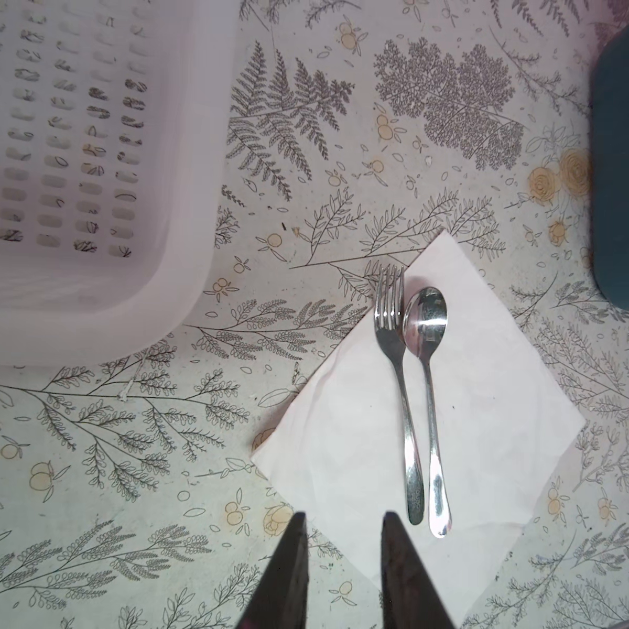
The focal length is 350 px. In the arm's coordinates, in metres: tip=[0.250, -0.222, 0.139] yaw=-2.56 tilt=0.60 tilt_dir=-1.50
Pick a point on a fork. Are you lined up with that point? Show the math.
Fork: pixel (390, 278)
Going straight down, the gripper lands at: (278, 433)
Error right in the image ≈ 0.078 m
Error up in the image ≈ 0.091 m
Image right, in the arm's axes = (cos(yaw), sin(yaw)) = (cos(-2.56), sin(-2.56)) = (-0.836, -0.549)
Image up, in the arm's axes = (-sin(yaw), cos(yaw)) = (0.549, -0.836)
Move = error right * image right + error up * image up = 0.078 * (-0.836, -0.549) + 0.091 * (0.549, -0.836) = (-0.015, -0.119) m
Goal = tip + move = (0.250, -0.222) + (-0.015, -0.119) = (0.235, -0.341) m
Length of the move = sqrt((-0.015)^2 + (-0.119)^2) = 0.120 m
Lined up (within 0.02 m)? 0.120 >= 0.02, so no
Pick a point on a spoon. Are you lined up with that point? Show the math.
Spoon: pixel (425, 320)
Going straight down, the gripper lands at: (278, 433)
Error right in the image ≈ 0.094 m
Error up in the image ≈ 0.064 m
Image right, in the arm's axes = (cos(yaw), sin(yaw)) = (cos(-2.56), sin(-2.56)) = (-0.836, -0.549)
Image up, in the arm's axes = (-sin(yaw), cos(yaw)) = (0.549, -0.836)
Move = error right * image right + error up * image up = 0.094 * (-0.836, -0.549) + 0.064 * (0.549, -0.836) = (-0.043, -0.105) m
Goal = tip + move = (0.250, -0.222) + (-0.043, -0.105) = (0.207, -0.327) m
Length of the move = sqrt((-0.043)^2 + (-0.105)^2) = 0.113 m
Lined up (within 0.02 m)? 0.113 >= 0.02, so no
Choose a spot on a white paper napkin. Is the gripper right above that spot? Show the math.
White paper napkin: pixel (509, 420)
Going straight down, the gripper lands at: (278, 433)
Error right in the image ≈ 0.177 m
Error up in the image ≈ -0.006 m (measured parallel to the ground, though from here the point appears above the landing spot)
Image right, in the arm's axes = (cos(yaw), sin(yaw)) = (cos(-2.56), sin(-2.56)) = (-0.836, -0.549)
Image up, in the arm's axes = (-sin(yaw), cos(yaw)) = (0.549, -0.836)
Move = error right * image right + error up * image up = 0.177 * (-0.836, -0.549) + (-0.006) * (0.549, -0.836) = (-0.151, -0.092) m
Goal = tip + move = (0.250, -0.222) + (-0.151, -0.092) = (0.099, -0.314) m
Length of the move = sqrt((-0.151)^2 + (-0.092)^2) = 0.177 m
Lined up (within 0.02 m)? 0.177 >= 0.02, so no
